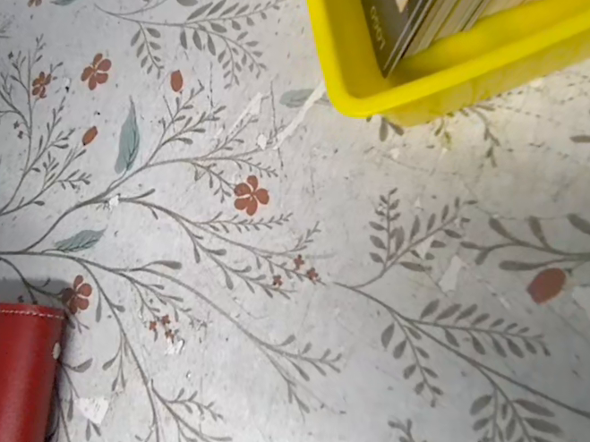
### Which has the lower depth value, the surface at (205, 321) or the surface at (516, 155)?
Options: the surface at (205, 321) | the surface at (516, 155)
the surface at (516, 155)

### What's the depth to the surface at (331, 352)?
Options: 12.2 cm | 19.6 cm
19.6 cm

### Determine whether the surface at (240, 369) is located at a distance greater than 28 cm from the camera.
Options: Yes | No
No

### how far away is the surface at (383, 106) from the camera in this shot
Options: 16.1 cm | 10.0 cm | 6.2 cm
16.1 cm

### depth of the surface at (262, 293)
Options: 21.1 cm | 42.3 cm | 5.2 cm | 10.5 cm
21.1 cm

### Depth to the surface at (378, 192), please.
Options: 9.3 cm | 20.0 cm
20.0 cm

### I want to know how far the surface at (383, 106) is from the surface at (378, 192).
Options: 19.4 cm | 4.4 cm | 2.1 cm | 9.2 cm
4.4 cm

